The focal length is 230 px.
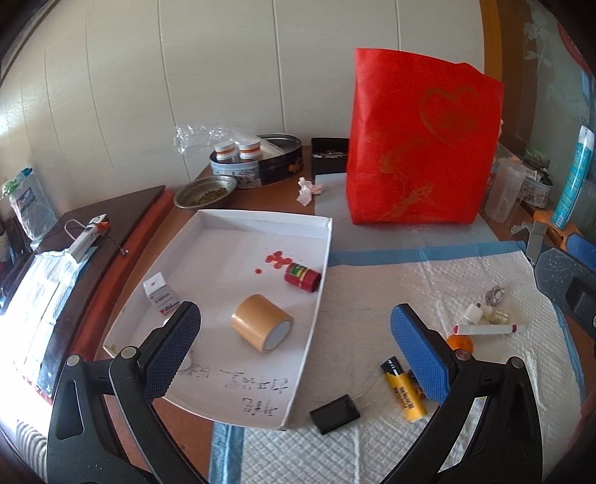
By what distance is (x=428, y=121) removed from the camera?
0.25 metres

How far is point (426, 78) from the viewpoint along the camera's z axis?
0.682ft

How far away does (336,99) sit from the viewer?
2.045ft

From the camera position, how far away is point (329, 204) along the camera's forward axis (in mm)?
463

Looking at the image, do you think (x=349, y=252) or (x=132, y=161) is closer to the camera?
(x=349, y=252)

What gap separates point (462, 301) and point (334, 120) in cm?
65.1

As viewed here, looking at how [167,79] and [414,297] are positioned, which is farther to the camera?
[167,79]

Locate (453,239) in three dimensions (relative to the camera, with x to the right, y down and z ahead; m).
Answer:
(0.296, -0.008, 0.355)

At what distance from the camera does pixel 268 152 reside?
0.55 meters

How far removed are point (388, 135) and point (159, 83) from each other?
77.6 centimetres

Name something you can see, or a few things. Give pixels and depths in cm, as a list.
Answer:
- red bottle [302, 277]: 28.7 cm
- white tray [316, 223]: 36.7 cm
- tape roll [260, 322]: 22.1 cm

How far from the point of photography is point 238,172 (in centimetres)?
51.0

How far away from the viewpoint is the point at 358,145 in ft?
1.02

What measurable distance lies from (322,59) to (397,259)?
627mm

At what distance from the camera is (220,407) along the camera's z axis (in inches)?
7.42

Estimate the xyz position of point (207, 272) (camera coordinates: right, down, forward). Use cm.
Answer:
(-13.7, 4.5, 34.0)

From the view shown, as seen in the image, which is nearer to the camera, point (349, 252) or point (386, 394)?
point (386, 394)

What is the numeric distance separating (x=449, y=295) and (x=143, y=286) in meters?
0.44
